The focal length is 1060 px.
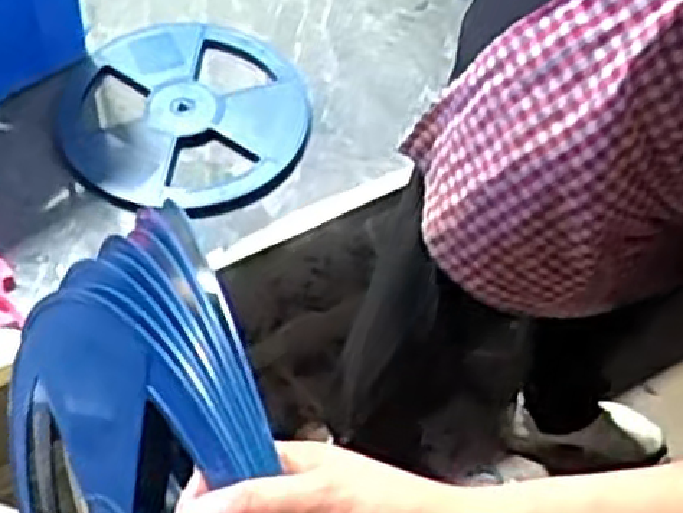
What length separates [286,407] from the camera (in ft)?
4.992

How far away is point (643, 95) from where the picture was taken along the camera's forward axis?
836 mm

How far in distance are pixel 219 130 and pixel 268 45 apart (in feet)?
0.513

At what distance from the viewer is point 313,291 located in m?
1.699

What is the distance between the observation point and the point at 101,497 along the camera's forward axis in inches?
21.75

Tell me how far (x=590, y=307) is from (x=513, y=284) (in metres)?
0.127

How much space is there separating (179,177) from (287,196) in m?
0.133

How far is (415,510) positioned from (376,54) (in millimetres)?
1039

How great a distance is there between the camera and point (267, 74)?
135.1 centimetres

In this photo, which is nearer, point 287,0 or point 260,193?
point 260,193

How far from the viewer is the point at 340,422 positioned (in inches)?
51.42

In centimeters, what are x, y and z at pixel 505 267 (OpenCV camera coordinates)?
(15.0, 1.0, 98.9)

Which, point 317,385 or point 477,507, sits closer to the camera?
point 477,507

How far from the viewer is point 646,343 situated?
1.480m

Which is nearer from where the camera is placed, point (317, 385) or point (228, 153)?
point (228, 153)

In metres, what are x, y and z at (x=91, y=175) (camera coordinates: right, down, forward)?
(-0.311, -0.101, 1.298)

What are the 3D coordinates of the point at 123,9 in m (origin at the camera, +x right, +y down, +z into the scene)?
(-0.303, -0.344, 1.449)

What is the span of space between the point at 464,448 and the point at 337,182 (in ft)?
1.525

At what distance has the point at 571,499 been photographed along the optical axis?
1.419ft

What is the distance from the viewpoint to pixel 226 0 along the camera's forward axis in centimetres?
144.5

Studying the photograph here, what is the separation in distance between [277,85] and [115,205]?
263 mm

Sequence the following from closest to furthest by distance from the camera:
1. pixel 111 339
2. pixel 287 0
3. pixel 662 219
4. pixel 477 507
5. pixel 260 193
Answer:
pixel 477 507 → pixel 111 339 → pixel 662 219 → pixel 260 193 → pixel 287 0

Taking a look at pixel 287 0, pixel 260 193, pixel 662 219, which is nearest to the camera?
pixel 662 219
